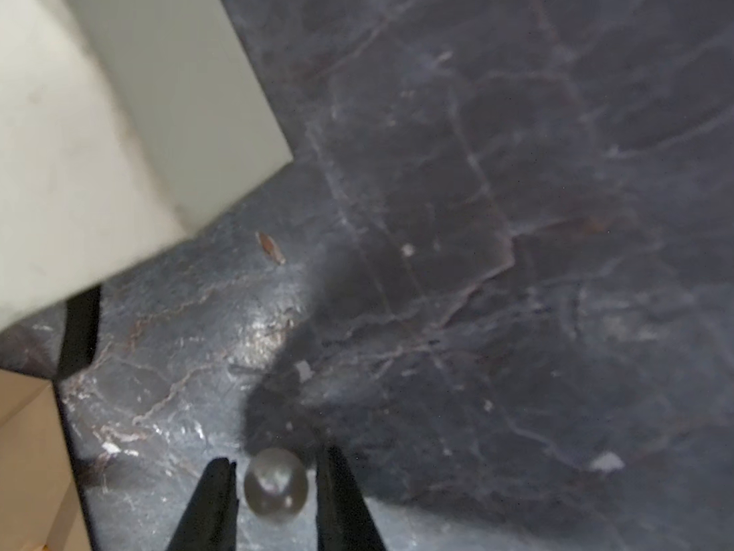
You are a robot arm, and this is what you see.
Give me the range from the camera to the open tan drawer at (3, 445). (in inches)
3.6 in

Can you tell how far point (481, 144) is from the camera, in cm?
7.0 cm

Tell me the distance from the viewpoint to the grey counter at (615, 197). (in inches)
2.8 in

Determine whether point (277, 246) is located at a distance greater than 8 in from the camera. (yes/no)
no

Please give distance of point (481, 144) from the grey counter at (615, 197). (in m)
0.019 m

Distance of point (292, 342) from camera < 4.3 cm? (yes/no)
no

